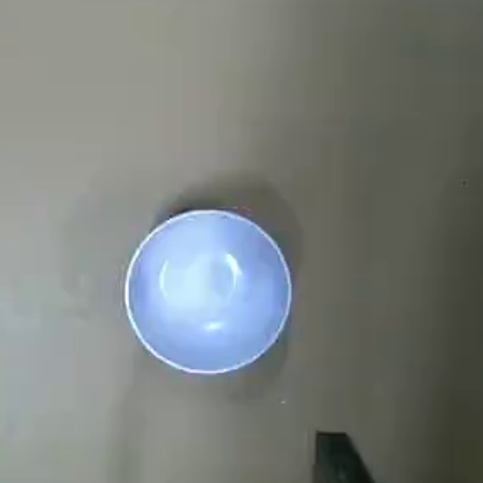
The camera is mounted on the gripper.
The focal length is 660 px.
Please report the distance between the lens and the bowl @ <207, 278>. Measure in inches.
23.2 inches.
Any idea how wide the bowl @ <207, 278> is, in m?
0.138 metres.
